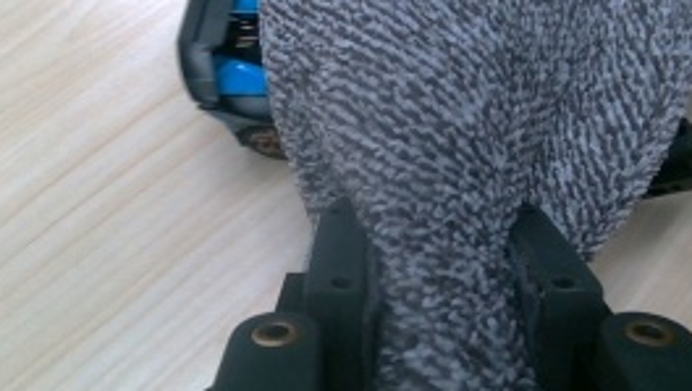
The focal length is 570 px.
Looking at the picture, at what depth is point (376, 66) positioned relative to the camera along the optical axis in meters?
0.091

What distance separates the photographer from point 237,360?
0.065 metres

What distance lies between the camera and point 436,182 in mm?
84

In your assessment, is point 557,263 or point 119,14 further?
point 119,14

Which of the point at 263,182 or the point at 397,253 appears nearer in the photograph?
the point at 397,253

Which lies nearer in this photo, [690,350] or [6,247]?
[690,350]

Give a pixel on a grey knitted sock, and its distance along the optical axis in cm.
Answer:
(486,90), 8.7 cm

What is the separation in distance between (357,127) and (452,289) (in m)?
0.030

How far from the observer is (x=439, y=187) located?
8.3cm

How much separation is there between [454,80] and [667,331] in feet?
0.151

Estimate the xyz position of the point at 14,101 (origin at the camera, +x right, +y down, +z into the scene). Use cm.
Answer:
(-12.3, -3.5, 21.7)

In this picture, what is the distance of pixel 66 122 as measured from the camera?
0.693ft

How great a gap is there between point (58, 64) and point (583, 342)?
217mm

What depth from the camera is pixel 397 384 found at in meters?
0.074

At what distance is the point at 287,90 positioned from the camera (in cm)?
10.3

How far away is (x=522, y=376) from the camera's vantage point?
2.87 inches

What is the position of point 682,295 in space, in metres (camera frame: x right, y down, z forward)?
(0.101, 0.030, 0.165)

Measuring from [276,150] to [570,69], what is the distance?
11.6 centimetres
